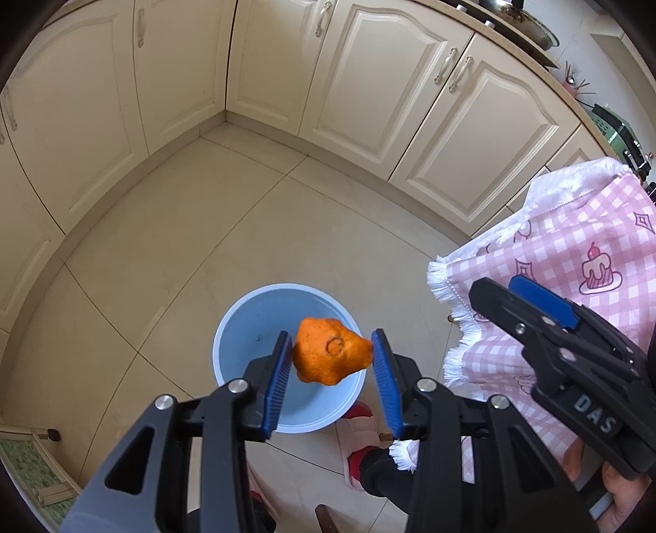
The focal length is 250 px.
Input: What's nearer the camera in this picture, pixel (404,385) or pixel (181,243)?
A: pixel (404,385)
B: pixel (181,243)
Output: A
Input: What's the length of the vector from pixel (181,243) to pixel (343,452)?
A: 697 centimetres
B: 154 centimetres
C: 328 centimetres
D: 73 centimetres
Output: D
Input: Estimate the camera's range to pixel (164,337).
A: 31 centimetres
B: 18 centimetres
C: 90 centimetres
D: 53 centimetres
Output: D
